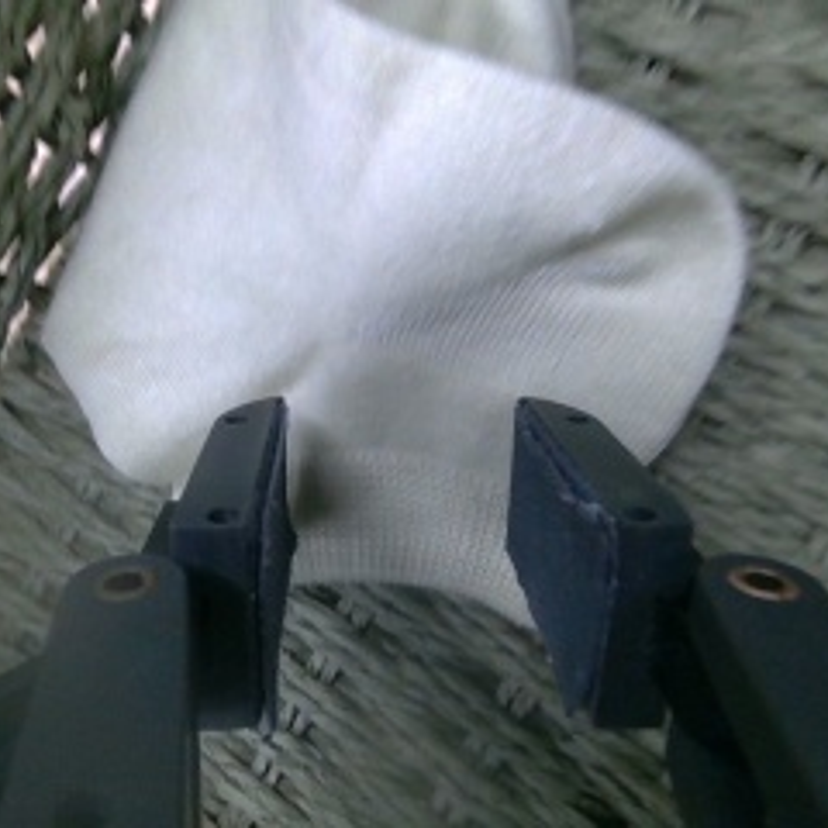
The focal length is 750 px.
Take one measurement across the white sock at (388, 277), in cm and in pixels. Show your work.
Physical span ≈ 9.7 cm
Edges: (111, 154), (688, 410)
Span in the image = √((688 − 111)² + (410 − 154)²) = 631 px
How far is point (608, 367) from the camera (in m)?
0.097
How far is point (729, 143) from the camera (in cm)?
11.2
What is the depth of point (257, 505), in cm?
7.5
